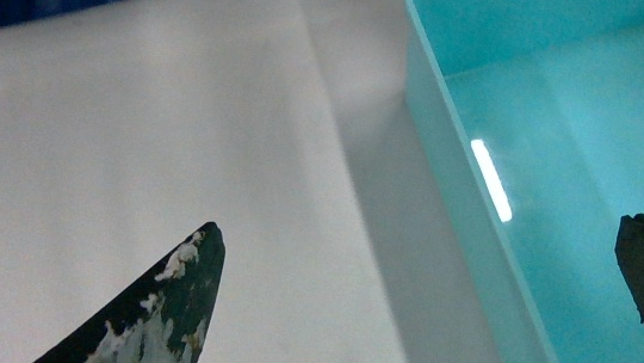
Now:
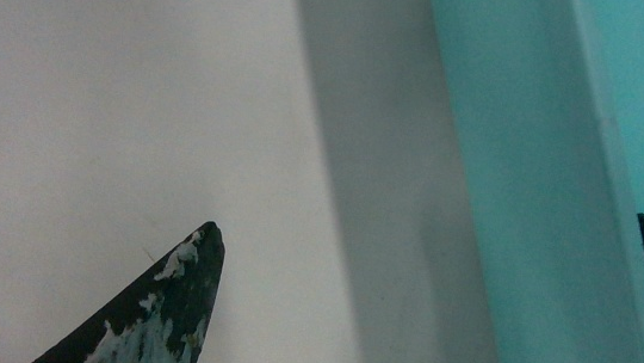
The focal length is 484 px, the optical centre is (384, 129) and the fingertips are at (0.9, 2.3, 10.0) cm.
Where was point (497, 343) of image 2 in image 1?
out of view
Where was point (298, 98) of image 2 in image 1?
[366, 256]
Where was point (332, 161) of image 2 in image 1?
[393, 293]
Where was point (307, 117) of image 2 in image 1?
[373, 267]
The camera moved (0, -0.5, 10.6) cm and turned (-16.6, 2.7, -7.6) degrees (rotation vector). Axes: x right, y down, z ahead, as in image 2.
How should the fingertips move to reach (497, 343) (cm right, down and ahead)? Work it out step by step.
In image 1: out of view, so can't triangulate
Estimated depth ≈ 14.4 cm
Right of the camera = (x - centre x) * depth / focal length = (497 - 384) * 14.4 / 484 = 3.4 cm
Down from the camera = (y - centre y) * depth / focal length = (343 - 129) * 14.4 / 484 = 6.4 cm
Offset = (right, down, depth) - fingertips = (3.4, 6.4, 14.4) - (0.9, 2.3, 10.0) = (2.5, 4.1, 4.4) cm
Would the fingertips close on that exact spot? no
